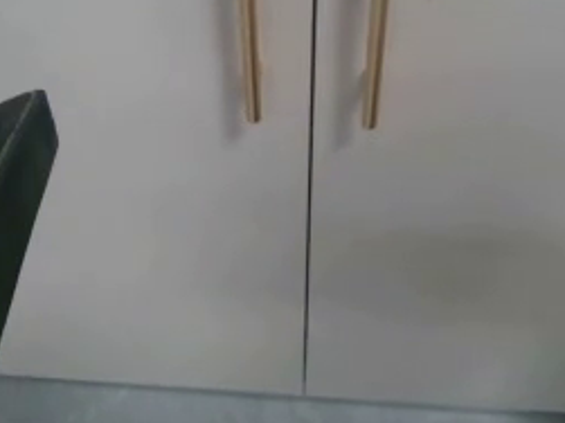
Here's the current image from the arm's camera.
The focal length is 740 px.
(1) Say which is more distant from the camera: point [478, 183] or point [552, 277].
Solution: Point [552, 277].
(2) How far does the camera sit from point [208, 401]? (Unit: m)
Solution: About 0.919 m.
(3) Do you think point [500, 3] or point [561, 163] is closer to the camera?
Solution: Point [500, 3].
